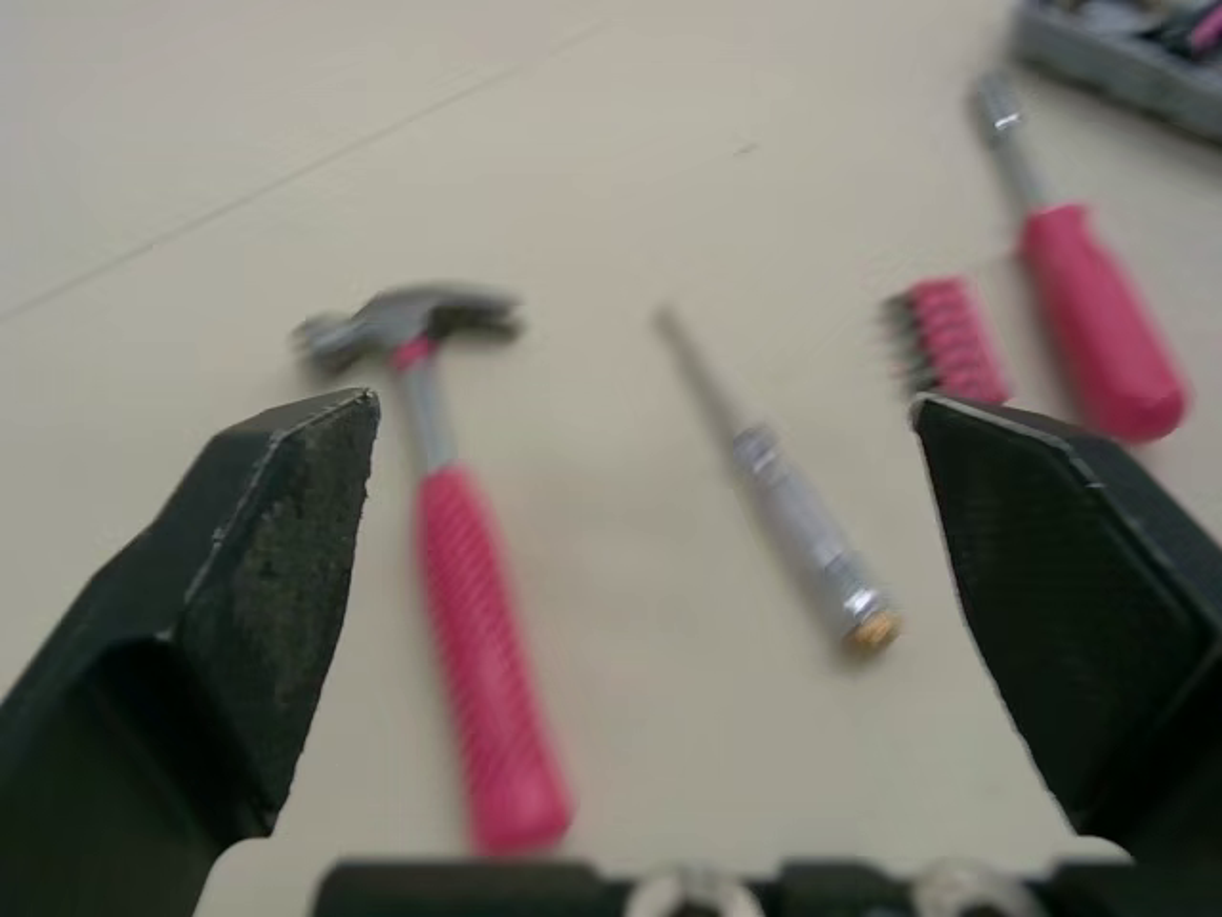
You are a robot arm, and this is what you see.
The camera's distance to the hammer handle near (520, 803) comes out to 6.5 inches.
The screwdriver near (1127, 381) is at a depth of 7.8 inches.
As far as I can tell, the thin metal shaft near (995, 96) is 11.6 inches from the camera.
Taking depth into account, the screwdriver near (1127, 381) and the thin metal shaft near (995, 96) are 6.1 inches apart.
